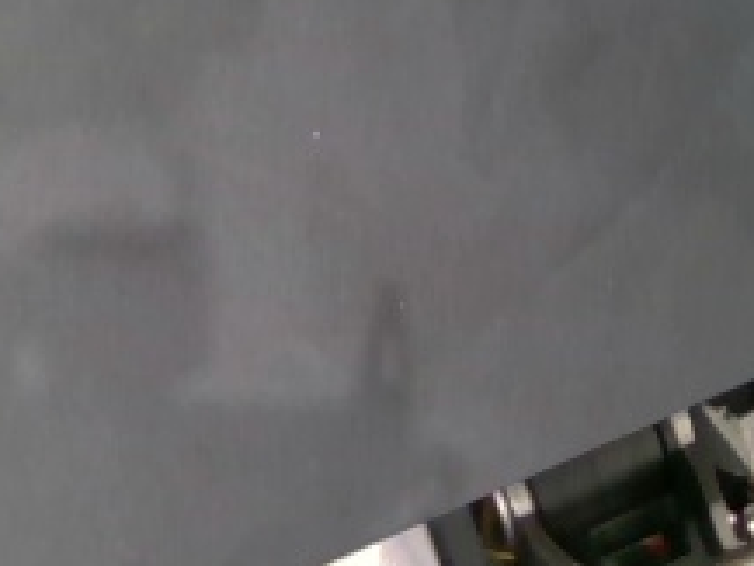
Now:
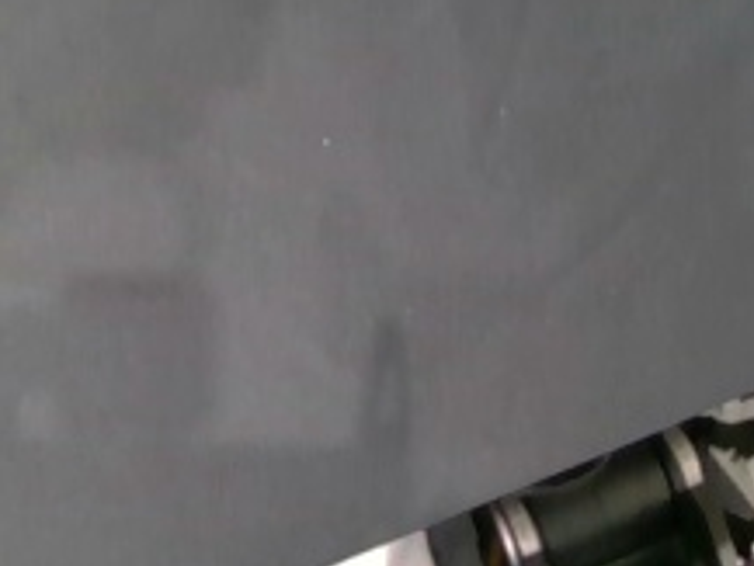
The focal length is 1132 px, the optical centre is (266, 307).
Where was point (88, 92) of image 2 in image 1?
[69, 86]
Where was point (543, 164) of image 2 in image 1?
[539, 153]
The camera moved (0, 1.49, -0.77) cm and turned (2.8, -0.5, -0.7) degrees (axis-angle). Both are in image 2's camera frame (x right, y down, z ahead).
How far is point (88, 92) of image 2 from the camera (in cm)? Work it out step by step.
In image 1: (69, 86)
Lens distortion: small
Without the rotation = (69, 86) rotated by (-2.8, 0.5, 0.7) degrees = (83, 141)
Parallax in y = 141 - 92 = 49 px
Pixels from centre = 141 - 307 = -166 px
Depth = (focal length · move down - pixels from centre · move ahead) / parallax = (1132 · 1.49 - (-166) · (-0.77)) / 49 = (1686.68 - 127.82) / 49 = 1558.86 / 49 = 31.8 cm
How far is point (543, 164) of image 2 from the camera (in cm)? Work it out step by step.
In image 1: (539, 153)
Lens distortion: small
Without the rotation = (539, 153) rotated by (-2.8, 0.5, 0.7) degrees = (550, 212)
Parallax in y = 212 - 164 = 48 px
Pixels from centre = 212 - 307 = -95 px
Depth = (focal length · move down - pixels from centre · move ahead) / parallax = (1132 · 1.49 - (-95) · (-0.77)) / 48 = (1686.68 - 73.15) / 48 = 1613.53 / 48 = 33.6 cm
